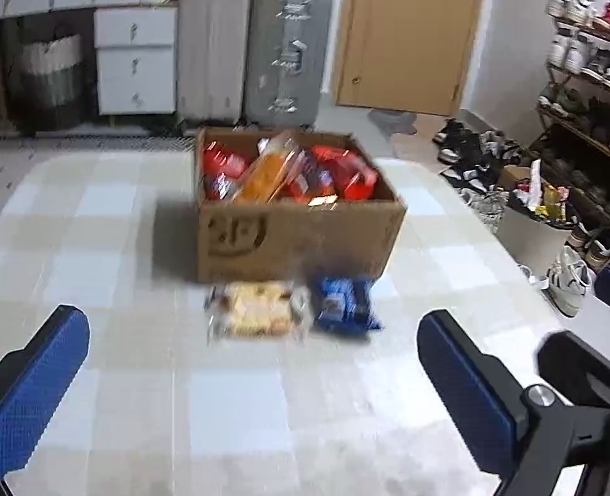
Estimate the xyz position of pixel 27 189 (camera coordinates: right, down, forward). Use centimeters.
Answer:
(-46.4, -8.7, 53.1)

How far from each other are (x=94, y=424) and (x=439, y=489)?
302 millimetres

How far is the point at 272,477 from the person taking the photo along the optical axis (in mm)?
278

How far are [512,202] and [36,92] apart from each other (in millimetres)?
2272

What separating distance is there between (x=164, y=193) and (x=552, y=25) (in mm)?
2898

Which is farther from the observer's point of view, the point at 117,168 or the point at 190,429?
the point at 117,168

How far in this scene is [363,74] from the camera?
2728 millimetres

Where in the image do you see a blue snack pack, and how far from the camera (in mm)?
(343, 303), 416 mm

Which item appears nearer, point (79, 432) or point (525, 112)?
point (79, 432)

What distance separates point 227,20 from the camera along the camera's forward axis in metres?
1.68

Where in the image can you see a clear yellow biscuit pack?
[254, 316]

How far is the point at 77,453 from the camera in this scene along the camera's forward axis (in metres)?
0.26

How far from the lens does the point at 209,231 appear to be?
38.1 centimetres

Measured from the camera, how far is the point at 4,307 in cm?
34.9

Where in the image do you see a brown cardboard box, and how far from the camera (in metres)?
(302, 242), 0.409 metres

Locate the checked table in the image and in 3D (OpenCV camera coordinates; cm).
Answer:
(148, 434), at (-12.7, 16.5, 28.9)

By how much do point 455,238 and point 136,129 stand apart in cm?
191.0

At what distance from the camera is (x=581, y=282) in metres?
1.26

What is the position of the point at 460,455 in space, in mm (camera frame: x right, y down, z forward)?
(147, 194, 304)

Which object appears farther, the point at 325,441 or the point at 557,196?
the point at 557,196

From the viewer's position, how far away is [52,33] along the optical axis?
1548 mm
